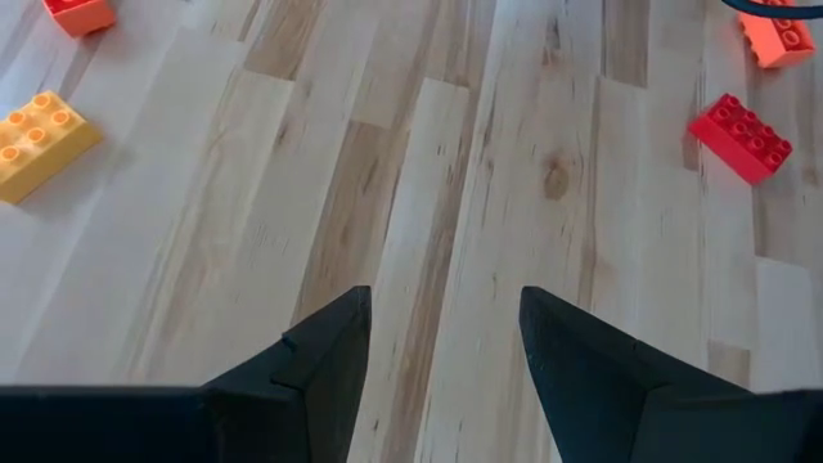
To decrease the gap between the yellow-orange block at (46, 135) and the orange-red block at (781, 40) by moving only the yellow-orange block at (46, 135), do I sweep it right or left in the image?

Right.

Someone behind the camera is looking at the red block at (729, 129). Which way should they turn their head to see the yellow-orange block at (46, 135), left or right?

Left.

